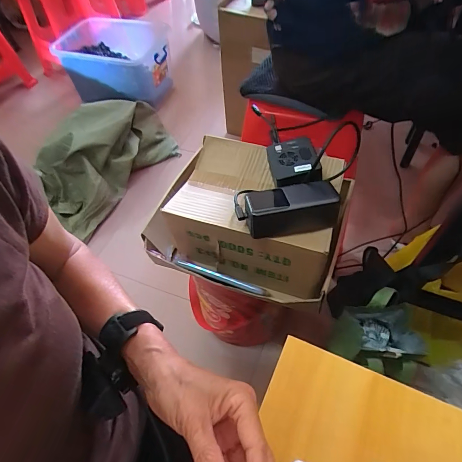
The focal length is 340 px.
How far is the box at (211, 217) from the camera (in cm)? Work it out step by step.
Edge pixels: (165, 192), (338, 252)
Real span ≈ 32.3 cm
Span in pixels = sqrt((338 - 165)^2 + (252 - 192)^2) = 183 px
Depth = focal length * real span / span in pixels = 340 * 32.3 / 183 = 60.0 cm
